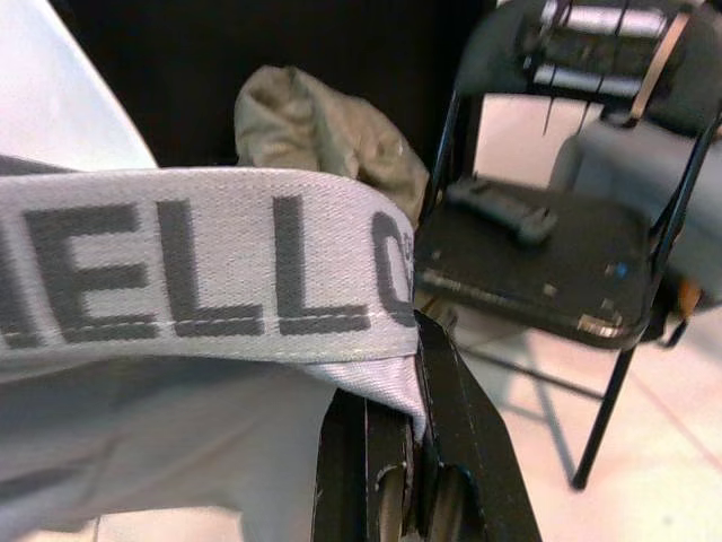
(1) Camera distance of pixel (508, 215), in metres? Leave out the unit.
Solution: 0.810
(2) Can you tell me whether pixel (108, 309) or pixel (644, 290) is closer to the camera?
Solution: pixel (108, 309)
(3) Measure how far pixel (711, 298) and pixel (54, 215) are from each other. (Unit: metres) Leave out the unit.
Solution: 1.352
